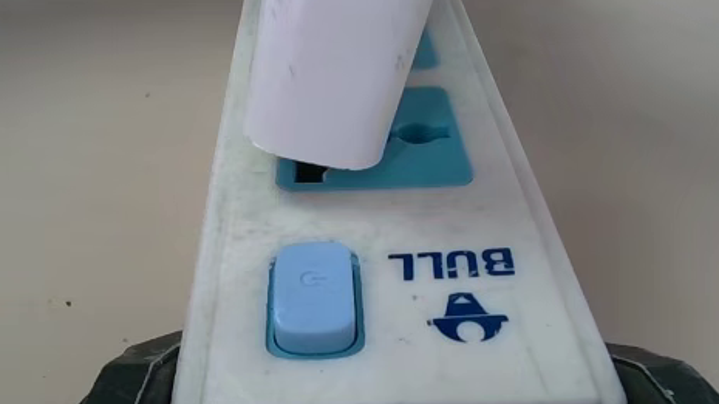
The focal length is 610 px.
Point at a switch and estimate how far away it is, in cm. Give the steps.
Location: (313, 296)
Endpoints: (271, 299), (354, 299)
Size in the image = 354 − 271 = 83 px
Physical size ≈ 1.1 cm
Distance from the camera = focal length × physical size ÷ size in the image = 610 × 1.1 ÷ 83 = 8.1 cm
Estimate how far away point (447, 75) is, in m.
0.119
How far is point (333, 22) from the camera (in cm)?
7.7
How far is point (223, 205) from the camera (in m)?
0.093
